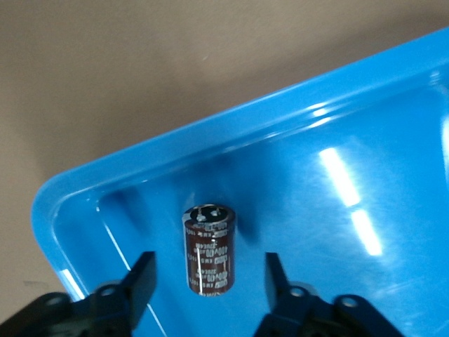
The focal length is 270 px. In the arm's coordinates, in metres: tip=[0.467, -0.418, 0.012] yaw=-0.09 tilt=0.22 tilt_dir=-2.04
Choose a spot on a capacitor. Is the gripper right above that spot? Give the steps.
Capacitor: pixel (208, 250)
Spot straight below the gripper: (209, 274)
Offset right in the picture ~ 0.002 m
Offset up in the picture ~ 0.025 m
Picture right, in the arm's axes = (cos(yaw), sin(yaw)) = (cos(-0.09), sin(-0.09)) = (0.996, -0.090)
Picture up, in the arm's axes = (-sin(yaw), cos(yaw)) = (0.090, 0.996)
Move = offset right * picture right + offset up * picture up = 0.002 * (0.996, -0.090) + 0.025 * (0.090, 0.996) = (0.004, 0.025) m
Target = tip + move = (0.467, -0.418) + (0.004, 0.025) = (0.471, -0.393) m
Distance to move = sqrt(0.004**2 + 0.025**2) = 0.025 m
Lined up (within 0.02 m)? 0.025 >= 0.02, so no
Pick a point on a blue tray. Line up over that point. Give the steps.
Blue tray: pixel (364, 175)
Spot straight below the gripper: (209, 274)
Offset right in the picture ~ 0.088 m
Offset up in the picture ~ 0.059 m
Picture right, in the arm's axes = (cos(yaw), sin(yaw)) = (cos(-0.09), sin(-0.09)) = (0.996, -0.090)
Picture up, in the arm's axes = (-sin(yaw), cos(yaw)) = (0.090, 0.996)
Move = offset right * picture right + offset up * picture up = 0.088 * (0.996, -0.090) + 0.059 * (0.090, 0.996) = (0.093, 0.051) m
Target = tip + move = (0.467, -0.418) + (0.093, 0.051) = (0.560, -0.367) m
Distance to move = sqrt(0.093**2 + 0.051**2) = 0.106 m
Lined up before moving (within 0.02 m)? 0.106 >= 0.02, so no
